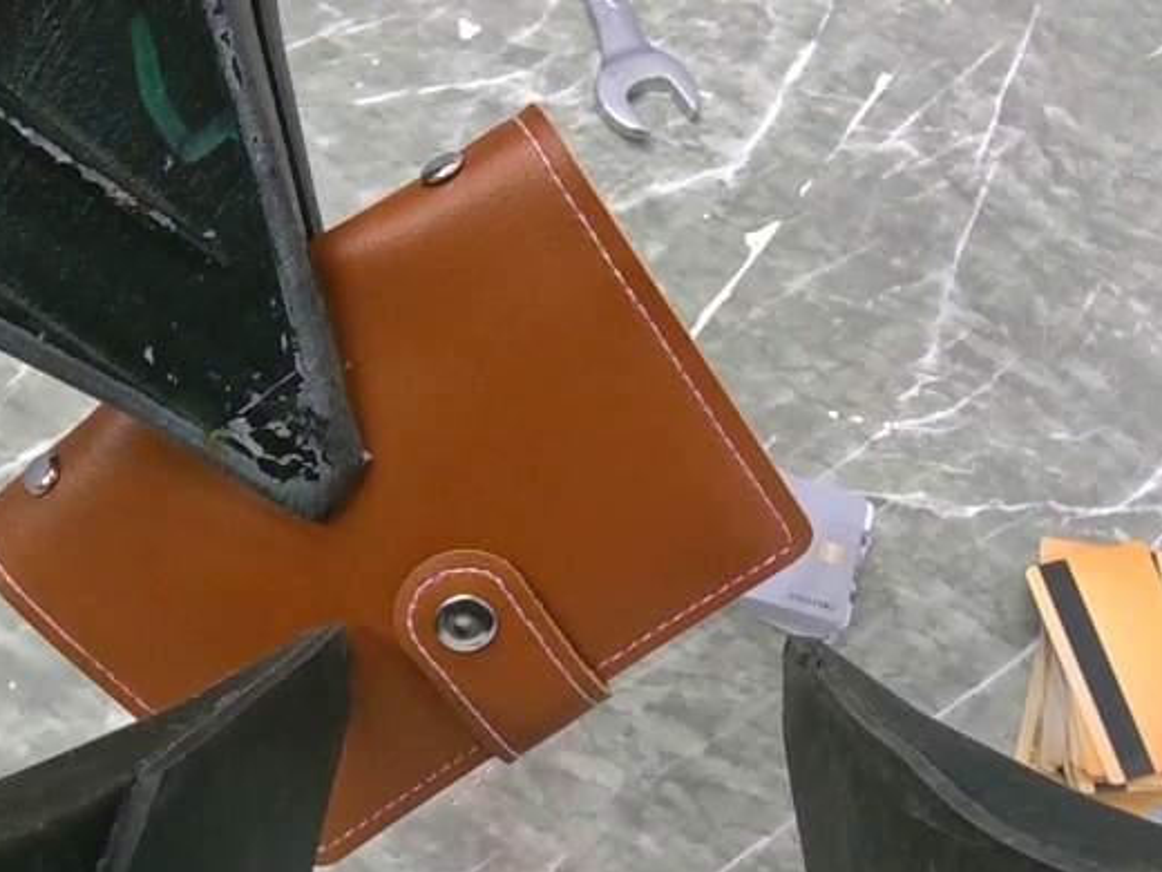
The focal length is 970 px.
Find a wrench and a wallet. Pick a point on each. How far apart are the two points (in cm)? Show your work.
Wrench: pixel (635, 68), depth ≈ 46.1 cm
Wallet: pixel (568, 513), depth ≈ 14.9 cm
Gap across the image ≈ 22.0 cm
Depth gap = 46.1 − 14.9 = 31.2 cm
Distance = √(gap across the image² + depth gap²) = √(22.0² + 31.2²) = 38.2 cm
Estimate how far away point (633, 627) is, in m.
0.156
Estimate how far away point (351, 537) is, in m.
0.147
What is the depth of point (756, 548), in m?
0.155
